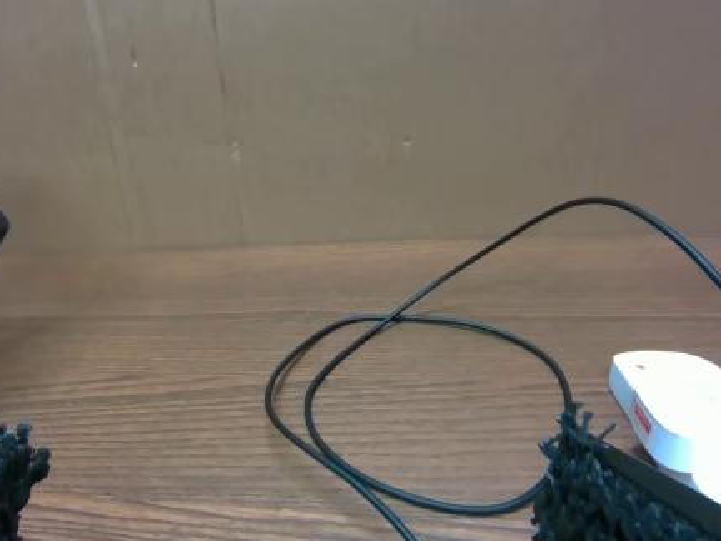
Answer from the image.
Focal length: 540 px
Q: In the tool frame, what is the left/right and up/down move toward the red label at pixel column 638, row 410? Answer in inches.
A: 7.5 in to the right, 5.1 in down
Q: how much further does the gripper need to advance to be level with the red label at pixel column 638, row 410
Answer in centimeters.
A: 16.5 cm
